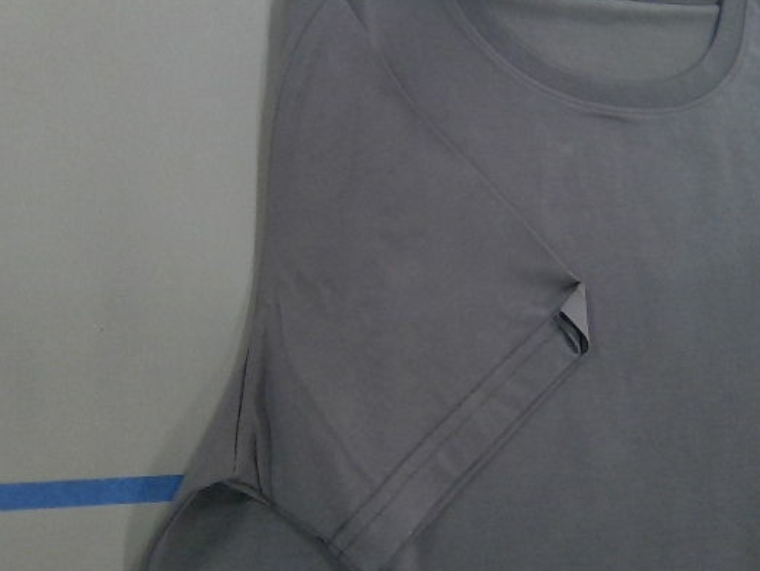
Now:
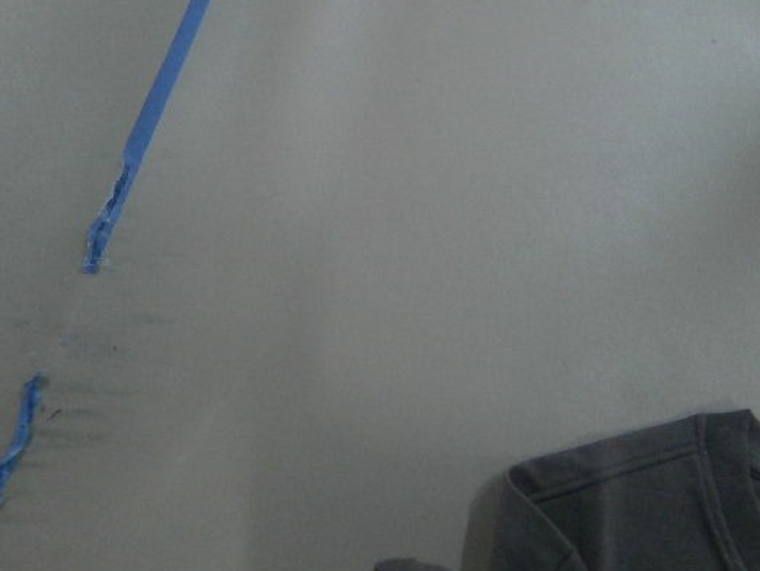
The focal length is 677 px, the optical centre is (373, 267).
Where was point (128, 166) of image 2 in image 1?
out of view
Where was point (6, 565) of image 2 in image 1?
out of view
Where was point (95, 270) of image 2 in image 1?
out of view
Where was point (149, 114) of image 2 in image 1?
out of view
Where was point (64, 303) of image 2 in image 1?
out of view
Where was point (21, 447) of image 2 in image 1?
out of view
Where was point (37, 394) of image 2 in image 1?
out of view
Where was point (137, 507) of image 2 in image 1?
out of view
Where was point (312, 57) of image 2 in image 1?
out of view
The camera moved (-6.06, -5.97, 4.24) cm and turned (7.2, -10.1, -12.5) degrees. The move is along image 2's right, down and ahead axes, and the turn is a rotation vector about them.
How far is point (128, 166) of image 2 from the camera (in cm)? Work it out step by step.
Same point in image 1: out of view, so can't triangulate
Depth ~ 31.1 cm
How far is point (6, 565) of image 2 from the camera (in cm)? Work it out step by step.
Same point in image 1: out of view, so can't triangulate
Depth ~ 24.1 cm
